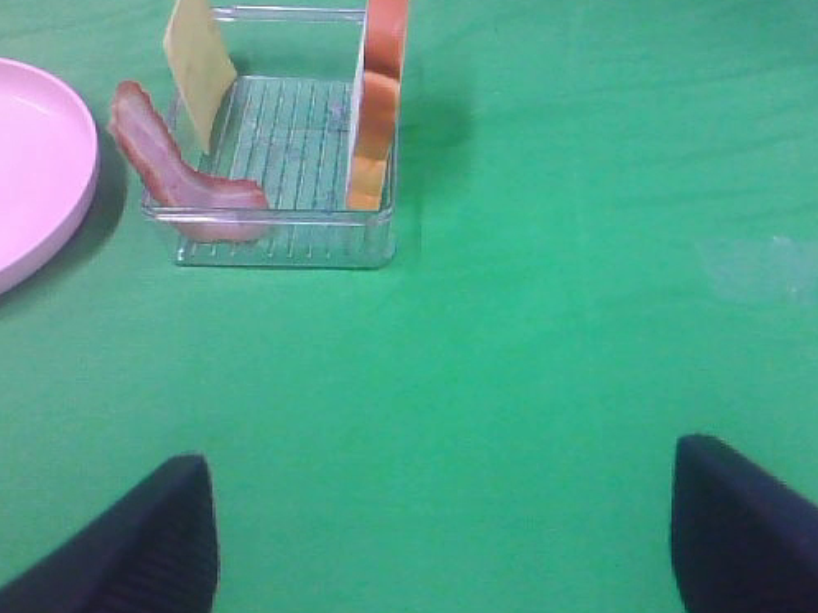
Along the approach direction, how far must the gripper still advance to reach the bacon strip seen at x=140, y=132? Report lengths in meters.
Approx. 0.329 meters.

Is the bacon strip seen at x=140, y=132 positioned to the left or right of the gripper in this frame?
Left.

